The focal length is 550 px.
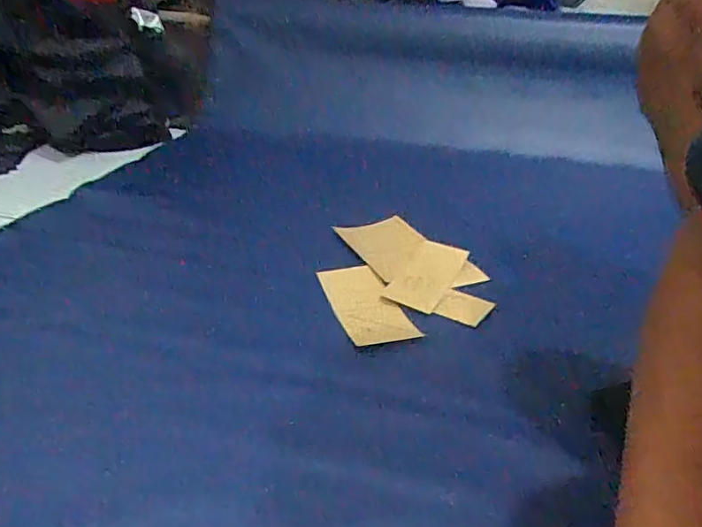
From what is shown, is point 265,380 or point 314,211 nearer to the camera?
point 265,380

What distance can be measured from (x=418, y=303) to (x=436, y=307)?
2.3 cm

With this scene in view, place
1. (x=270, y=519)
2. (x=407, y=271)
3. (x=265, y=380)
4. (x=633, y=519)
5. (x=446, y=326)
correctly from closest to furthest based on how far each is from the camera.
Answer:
(x=633, y=519) < (x=270, y=519) < (x=265, y=380) < (x=446, y=326) < (x=407, y=271)

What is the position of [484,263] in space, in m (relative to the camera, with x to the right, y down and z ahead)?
(0.191, 0.000, 0.791)

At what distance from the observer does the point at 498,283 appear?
76.5 cm

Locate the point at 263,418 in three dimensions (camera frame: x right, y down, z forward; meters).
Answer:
(-0.085, 0.151, 0.536)

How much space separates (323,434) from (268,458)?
58 millimetres

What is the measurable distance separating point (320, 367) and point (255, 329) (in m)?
0.085

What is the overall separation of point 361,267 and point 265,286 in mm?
150

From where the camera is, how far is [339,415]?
555 millimetres

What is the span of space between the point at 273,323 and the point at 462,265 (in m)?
0.308

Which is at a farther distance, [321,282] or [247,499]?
[321,282]

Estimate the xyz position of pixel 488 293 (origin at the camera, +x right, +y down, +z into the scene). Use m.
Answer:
(0.186, 0.040, 0.748)

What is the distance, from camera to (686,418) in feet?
1.022

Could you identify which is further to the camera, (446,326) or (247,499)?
(446,326)

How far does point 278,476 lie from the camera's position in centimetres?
49.3

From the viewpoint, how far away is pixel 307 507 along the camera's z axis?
47.1cm

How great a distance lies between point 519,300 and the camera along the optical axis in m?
0.727

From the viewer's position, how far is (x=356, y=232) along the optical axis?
0.861m

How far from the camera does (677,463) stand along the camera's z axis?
0.309 meters

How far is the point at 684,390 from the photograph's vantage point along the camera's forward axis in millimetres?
314

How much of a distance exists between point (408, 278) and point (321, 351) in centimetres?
20.0

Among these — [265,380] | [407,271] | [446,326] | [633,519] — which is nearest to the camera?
[633,519]
